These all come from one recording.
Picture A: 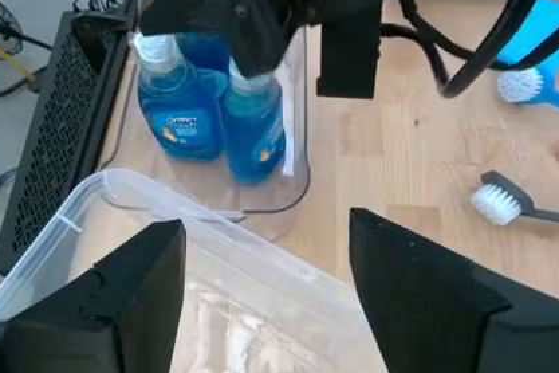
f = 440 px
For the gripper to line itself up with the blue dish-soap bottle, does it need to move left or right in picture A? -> left
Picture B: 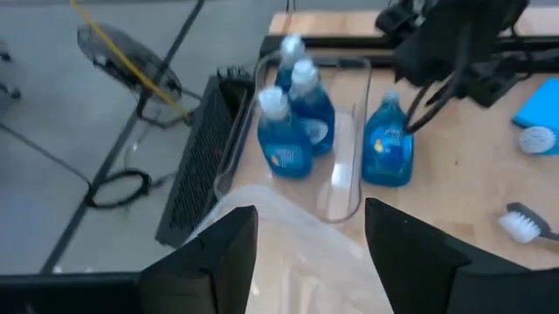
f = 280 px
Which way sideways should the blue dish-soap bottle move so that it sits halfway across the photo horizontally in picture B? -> left
